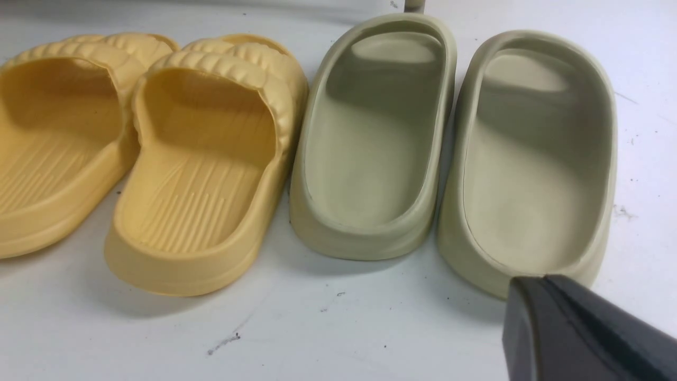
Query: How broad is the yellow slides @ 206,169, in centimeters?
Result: ~9.3 centimeters
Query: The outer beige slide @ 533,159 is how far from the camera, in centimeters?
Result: ~30.4 centimeters
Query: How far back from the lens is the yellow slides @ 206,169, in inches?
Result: ~12.1 inches
